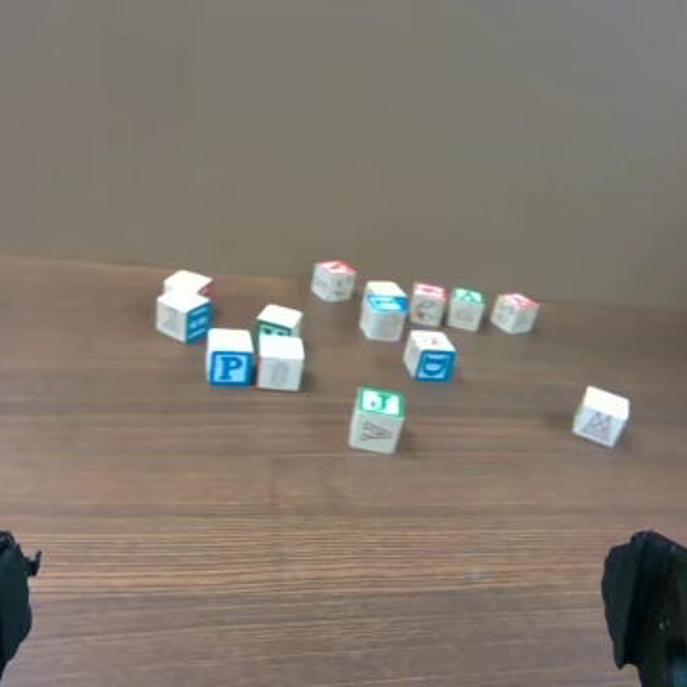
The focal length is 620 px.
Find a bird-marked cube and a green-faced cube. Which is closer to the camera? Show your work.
Bird-marked cube: at (378, 411), depth ≈ 40.0 cm
Green-faced cube: at (464, 317), depth ≈ 59.8 cm
Comparison: 40.0 < 59.8
Closer to the camera: bird-marked cube
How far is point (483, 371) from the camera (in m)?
0.54
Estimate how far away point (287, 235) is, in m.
0.62
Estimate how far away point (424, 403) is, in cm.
47.3
